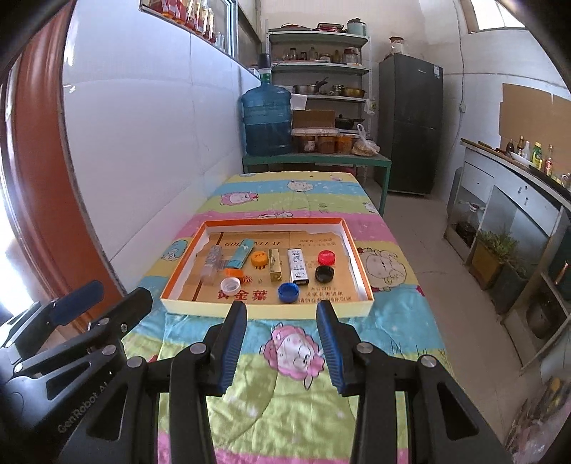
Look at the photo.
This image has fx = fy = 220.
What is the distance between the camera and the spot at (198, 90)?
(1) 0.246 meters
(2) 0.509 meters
(2) 0.509 meters
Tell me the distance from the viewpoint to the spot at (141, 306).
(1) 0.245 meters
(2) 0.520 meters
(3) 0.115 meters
(3) 0.115 meters
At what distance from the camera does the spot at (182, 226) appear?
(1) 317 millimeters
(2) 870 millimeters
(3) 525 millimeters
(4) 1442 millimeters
(3) 525 millimeters
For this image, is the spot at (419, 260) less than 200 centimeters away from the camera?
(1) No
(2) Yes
(2) Yes
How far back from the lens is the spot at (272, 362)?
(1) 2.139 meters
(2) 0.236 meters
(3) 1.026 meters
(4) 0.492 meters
(2) 0.236 meters
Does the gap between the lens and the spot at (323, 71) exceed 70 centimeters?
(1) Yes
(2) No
(1) Yes
